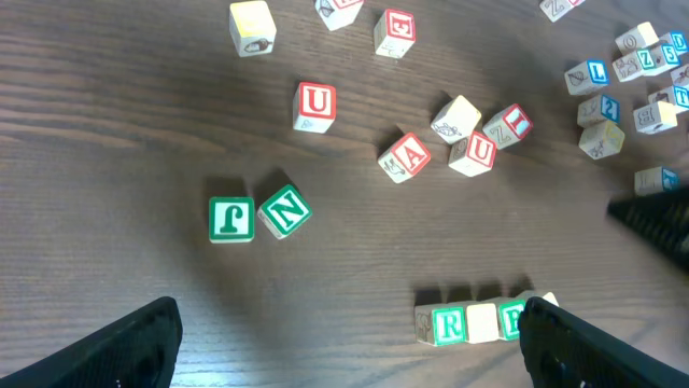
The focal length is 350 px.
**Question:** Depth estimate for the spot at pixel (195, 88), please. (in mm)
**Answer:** About 286 mm from the camera.

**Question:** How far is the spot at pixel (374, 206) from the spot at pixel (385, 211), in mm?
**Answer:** About 12 mm, straight-line.

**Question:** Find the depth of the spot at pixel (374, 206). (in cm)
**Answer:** The camera is 31.6 cm from the spot at pixel (374, 206).

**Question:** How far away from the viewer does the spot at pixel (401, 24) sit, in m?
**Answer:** I'd say 0.329 m.

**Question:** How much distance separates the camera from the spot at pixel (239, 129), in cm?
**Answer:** Close to 29.1 cm.

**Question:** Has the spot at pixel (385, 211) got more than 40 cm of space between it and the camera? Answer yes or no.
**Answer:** no

